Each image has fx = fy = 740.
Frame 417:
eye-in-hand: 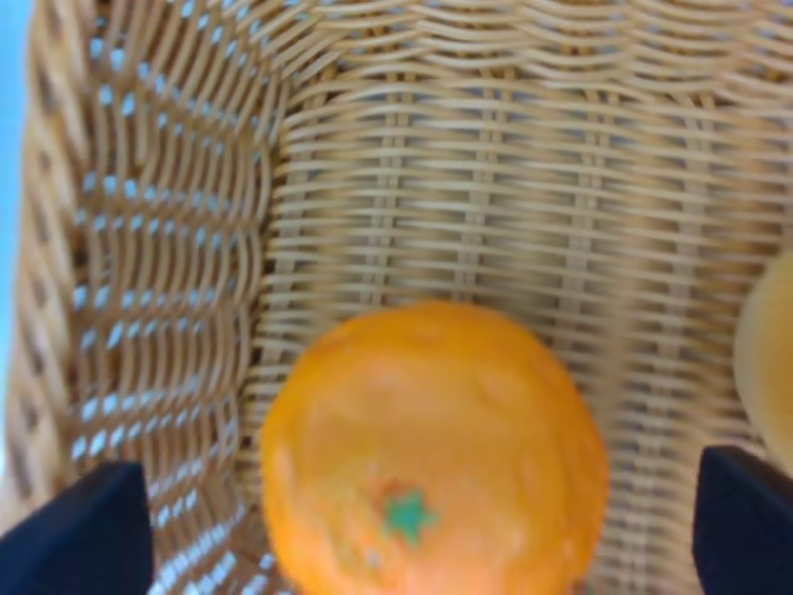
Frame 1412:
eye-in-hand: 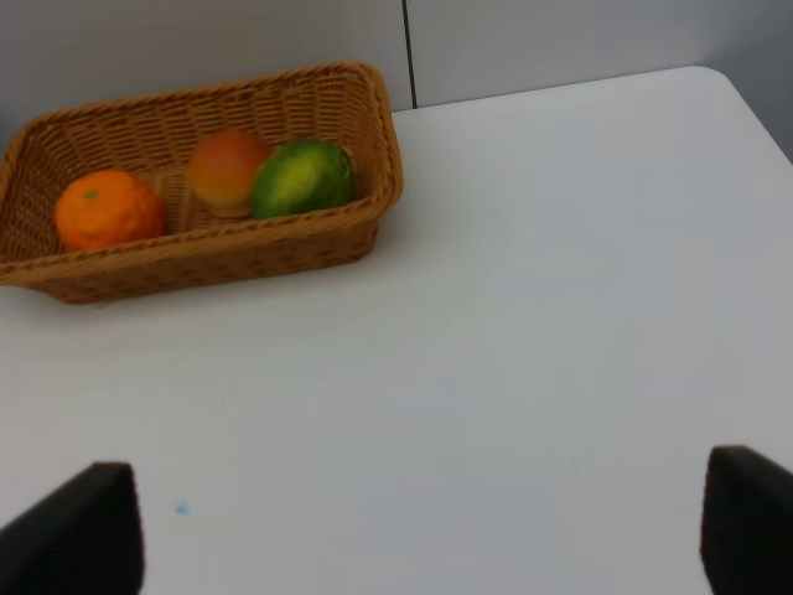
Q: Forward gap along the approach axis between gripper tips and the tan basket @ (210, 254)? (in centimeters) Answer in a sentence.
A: The tan basket @ (210, 254) is 36 cm ahead.
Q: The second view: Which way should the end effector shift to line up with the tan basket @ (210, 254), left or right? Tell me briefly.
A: My answer: left.
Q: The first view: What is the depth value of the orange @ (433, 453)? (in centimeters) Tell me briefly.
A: 14 cm.
